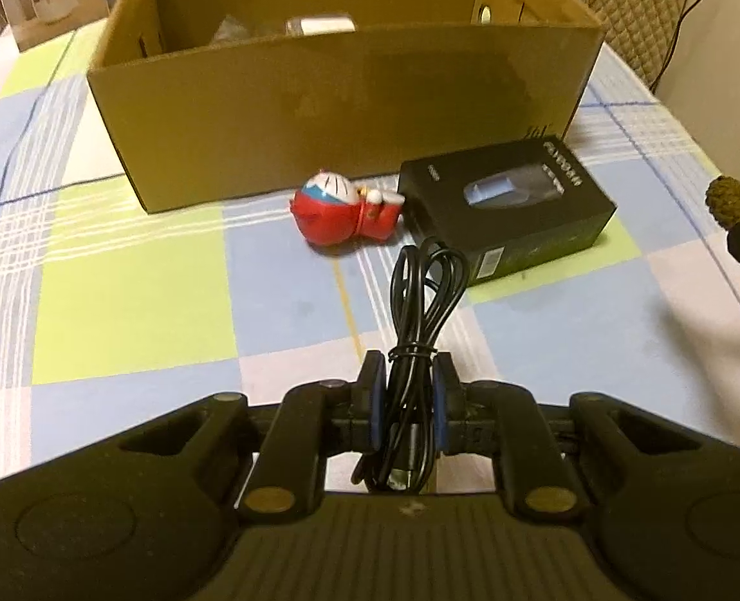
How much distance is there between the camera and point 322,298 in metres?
0.297

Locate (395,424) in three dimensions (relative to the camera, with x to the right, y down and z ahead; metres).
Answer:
(0.007, 0.037, 0.139)

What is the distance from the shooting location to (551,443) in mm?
77

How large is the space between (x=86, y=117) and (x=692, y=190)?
56.9 centimetres

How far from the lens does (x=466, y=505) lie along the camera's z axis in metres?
0.063

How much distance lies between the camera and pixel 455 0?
0.424 m

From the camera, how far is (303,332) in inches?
11.19

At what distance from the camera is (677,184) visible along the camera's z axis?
1.184 ft

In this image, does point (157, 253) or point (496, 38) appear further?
point (157, 253)

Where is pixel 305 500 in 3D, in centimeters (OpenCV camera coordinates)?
(-1.0, 2.9, 6.5)

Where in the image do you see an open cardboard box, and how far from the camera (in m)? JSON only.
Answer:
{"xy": [347, 109], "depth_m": 0.280}

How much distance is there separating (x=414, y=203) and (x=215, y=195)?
14.2 centimetres

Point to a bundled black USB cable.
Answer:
(425,289)

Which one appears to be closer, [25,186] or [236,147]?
[236,147]

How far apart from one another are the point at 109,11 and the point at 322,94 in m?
0.431

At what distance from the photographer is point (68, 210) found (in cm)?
32.1

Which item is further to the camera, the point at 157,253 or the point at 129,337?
the point at 157,253

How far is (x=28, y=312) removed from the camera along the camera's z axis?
0.277m

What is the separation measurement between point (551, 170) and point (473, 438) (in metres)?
0.252

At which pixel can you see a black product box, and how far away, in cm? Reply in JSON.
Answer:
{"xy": [508, 206], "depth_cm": 28.1}
